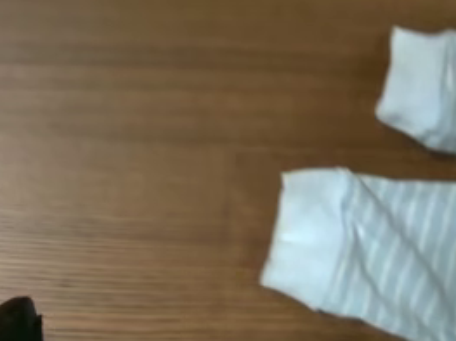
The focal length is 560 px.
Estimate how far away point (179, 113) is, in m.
0.307
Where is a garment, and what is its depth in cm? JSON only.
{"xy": [432, 258], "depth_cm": 30.8}
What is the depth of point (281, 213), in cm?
29.2
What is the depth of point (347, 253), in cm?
28.9
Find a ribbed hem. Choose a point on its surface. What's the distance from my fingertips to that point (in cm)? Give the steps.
Where the fingertips would meet: at (286, 326), depth: about 9.5 cm
Ribbed hem: at (309, 236), depth: about 28.9 cm
Forward = object depth - fingertip depth = 28.9 - 9.5 = 19.4 cm
Right of the fingertips: about 1.0 cm
Down from the fingertips: about 2.2 cm
Straight-line distance = sqrt(forward^2 + right^2 + down^2) = sqrt(19.4^2 + 1.0^2 + 2.2^2) = 19.5 cm
